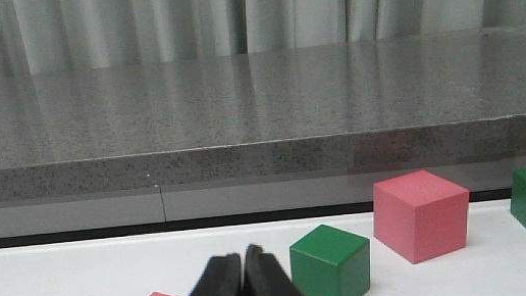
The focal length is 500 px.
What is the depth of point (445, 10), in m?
1.133
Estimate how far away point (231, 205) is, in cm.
57.3
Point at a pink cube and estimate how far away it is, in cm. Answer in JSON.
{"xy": [420, 208], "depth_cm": 44.4}
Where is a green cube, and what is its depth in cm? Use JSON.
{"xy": [329, 257], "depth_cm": 39.9}
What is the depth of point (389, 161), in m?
0.539
